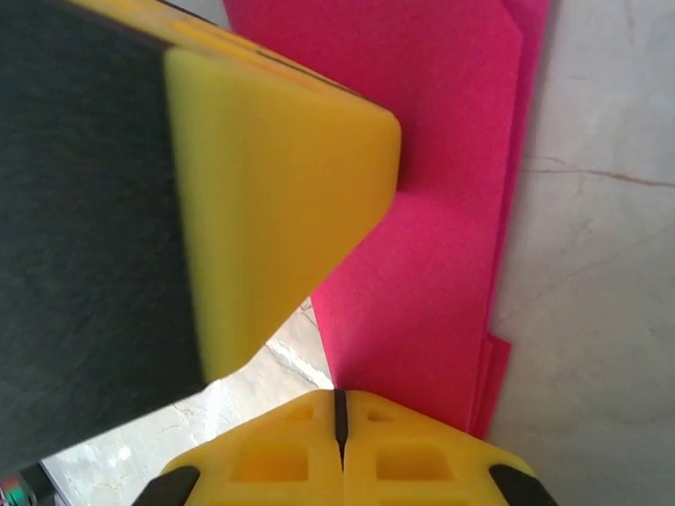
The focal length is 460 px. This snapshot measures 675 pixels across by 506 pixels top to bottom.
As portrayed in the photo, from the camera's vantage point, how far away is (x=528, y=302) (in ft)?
0.22

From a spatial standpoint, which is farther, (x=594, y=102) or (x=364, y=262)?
(x=364, y=262)

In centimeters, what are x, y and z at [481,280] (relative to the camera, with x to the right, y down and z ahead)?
(2.1, 0.4, 6.8)

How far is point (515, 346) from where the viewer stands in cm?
6.9

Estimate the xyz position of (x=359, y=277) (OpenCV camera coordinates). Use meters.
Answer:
(0.004, 0.004, 0.081)

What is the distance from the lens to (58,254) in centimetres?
3.7

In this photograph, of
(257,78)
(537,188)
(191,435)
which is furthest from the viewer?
(191,435)

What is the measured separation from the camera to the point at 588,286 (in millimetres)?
61

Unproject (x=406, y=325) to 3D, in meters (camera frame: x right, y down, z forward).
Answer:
(0.012, 0.012, 0.077)

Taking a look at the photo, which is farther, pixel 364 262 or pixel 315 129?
pixel 364 262

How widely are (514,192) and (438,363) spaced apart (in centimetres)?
3.1

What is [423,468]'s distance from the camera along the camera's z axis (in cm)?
7.2

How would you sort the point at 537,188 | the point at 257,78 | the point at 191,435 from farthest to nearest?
the point at 191,435 > the point at 537,188 > the point at 257,78

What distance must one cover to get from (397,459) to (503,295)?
30 millimetres

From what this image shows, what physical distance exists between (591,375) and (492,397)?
1.5cm

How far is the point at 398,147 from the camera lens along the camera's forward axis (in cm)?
6.7

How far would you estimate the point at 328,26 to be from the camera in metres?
0.07

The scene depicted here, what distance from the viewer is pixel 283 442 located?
2.79 inches

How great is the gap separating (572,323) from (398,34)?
0.05 m

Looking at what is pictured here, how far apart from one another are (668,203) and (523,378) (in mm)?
32

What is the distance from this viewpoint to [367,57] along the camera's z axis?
70mm

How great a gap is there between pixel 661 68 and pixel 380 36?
0.120 feet

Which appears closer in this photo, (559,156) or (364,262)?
(559,156)
